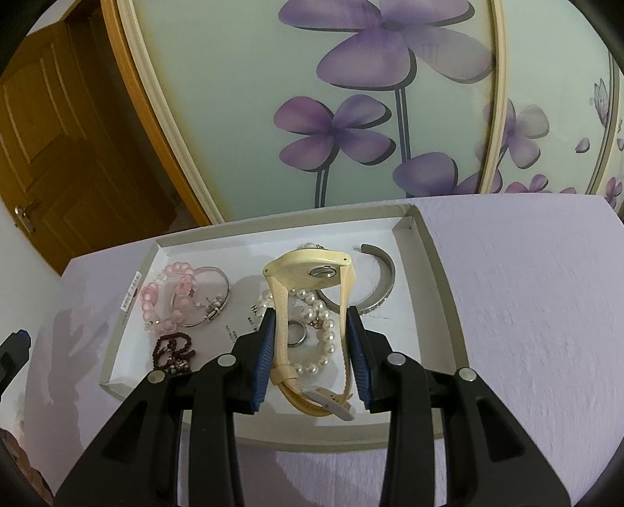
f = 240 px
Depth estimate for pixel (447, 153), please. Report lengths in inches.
20.5 inches
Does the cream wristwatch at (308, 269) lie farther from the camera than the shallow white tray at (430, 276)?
no
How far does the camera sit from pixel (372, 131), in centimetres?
50.2 centimetres
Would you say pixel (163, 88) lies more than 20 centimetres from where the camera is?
yes
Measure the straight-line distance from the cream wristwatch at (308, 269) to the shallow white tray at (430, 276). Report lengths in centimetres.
10.9 centimetres
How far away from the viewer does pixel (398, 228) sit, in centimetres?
21.9 centimetres
